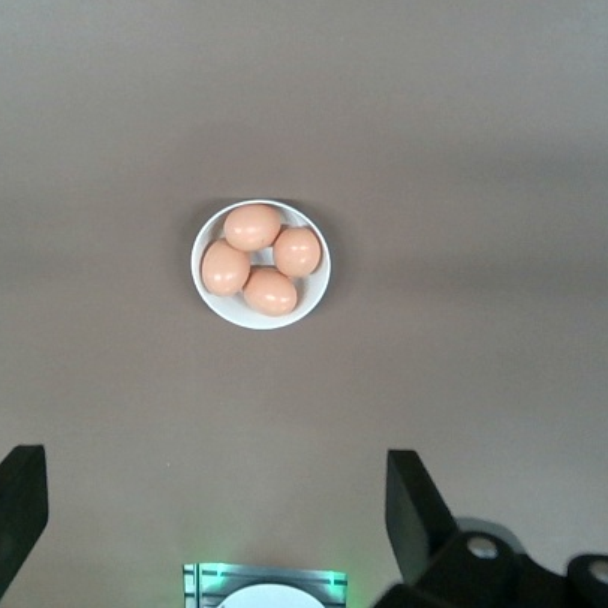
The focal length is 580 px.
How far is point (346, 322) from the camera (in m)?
0.563
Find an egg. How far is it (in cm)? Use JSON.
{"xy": [250, 226], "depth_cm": 47.9}
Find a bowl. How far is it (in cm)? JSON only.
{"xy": [234, 309], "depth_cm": 52.0}
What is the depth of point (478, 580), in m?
0.096
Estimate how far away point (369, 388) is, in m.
0.588
